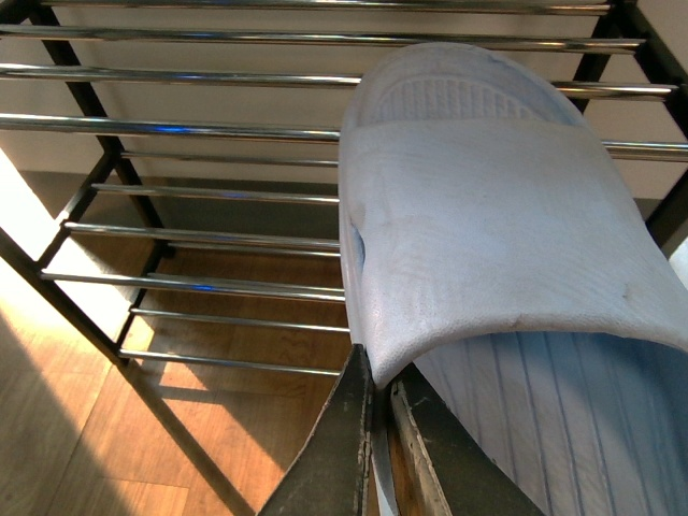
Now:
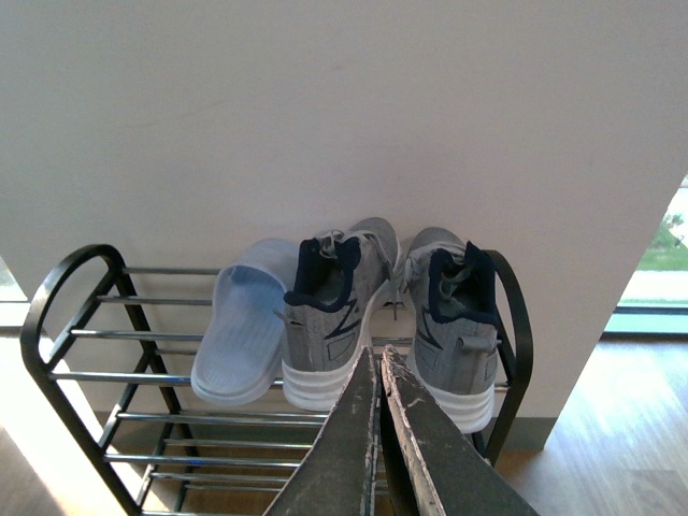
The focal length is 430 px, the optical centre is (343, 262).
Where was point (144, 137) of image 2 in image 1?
out of view
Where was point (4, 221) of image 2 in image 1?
out of view
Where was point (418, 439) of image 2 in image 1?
on the gripper
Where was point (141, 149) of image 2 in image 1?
out of view
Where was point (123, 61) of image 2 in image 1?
out of view
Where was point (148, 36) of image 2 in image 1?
out of view
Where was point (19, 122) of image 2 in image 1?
out of view
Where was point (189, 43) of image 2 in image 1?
out of view
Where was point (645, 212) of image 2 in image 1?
out of view
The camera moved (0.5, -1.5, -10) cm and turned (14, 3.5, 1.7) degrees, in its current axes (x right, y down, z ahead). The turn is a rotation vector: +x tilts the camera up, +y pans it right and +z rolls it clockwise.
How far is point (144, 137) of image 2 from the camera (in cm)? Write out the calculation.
In image 1: out of view, so can't triangulate
Depth by eye ≈ 49.9 cm
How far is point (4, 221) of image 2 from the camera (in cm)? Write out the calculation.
In image 1: out of view, so can't triangulate
Depth by eye ≈ 57.9 cm
